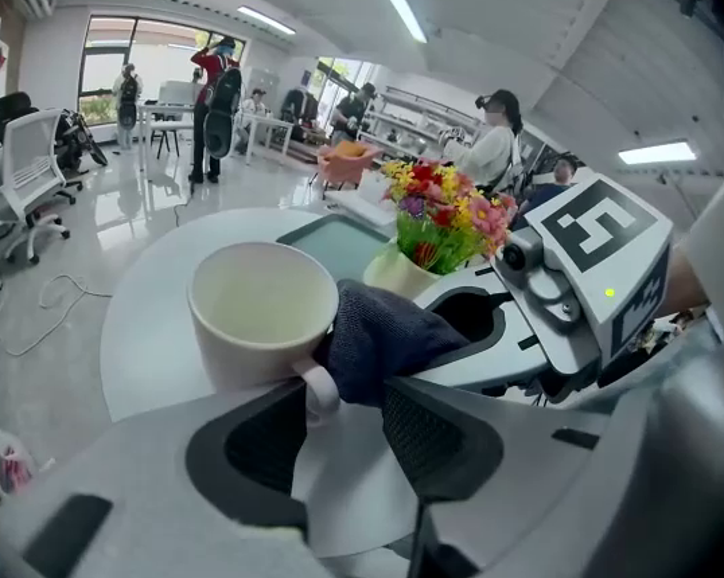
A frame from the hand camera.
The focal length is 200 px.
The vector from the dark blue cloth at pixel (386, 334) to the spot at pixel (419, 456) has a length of 57 mm.
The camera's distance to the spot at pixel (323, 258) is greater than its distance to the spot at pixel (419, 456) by 228 mm.
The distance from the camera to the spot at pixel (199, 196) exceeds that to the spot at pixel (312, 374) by 1340 mm.
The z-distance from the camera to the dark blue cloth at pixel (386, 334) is 102 mm.
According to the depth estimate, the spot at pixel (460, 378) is 105 mm from the camera.
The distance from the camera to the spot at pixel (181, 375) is 115 mm.
